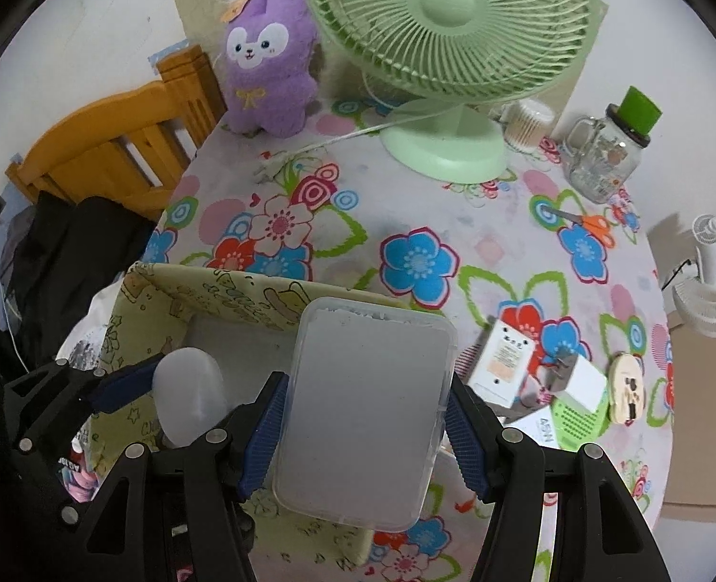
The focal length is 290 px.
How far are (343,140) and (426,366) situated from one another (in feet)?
1.121

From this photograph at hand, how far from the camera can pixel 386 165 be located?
328 millimetres

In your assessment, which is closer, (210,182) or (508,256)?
(508,256)

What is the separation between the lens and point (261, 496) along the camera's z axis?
6.27 inches

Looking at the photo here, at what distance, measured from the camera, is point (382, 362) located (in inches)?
3.86

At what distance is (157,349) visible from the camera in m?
0.199

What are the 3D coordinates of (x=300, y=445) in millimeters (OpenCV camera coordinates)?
(-21, 55, 94)

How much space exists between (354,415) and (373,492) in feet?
0.101

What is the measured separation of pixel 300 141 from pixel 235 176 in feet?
0.321

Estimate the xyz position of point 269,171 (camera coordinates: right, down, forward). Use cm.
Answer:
(-10.9, -14.7, 32.7)

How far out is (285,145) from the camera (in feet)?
1.156

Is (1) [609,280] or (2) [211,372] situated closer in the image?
(2) [211,372]

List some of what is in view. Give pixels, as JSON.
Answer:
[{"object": "clear box", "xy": [366, 406]}]

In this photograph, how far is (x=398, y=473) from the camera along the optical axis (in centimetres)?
8.8

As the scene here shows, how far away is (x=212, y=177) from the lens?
33.4cm

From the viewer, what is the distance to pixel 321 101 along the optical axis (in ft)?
1.297

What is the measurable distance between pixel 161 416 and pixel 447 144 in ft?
1.249

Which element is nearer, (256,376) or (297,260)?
(256,376)
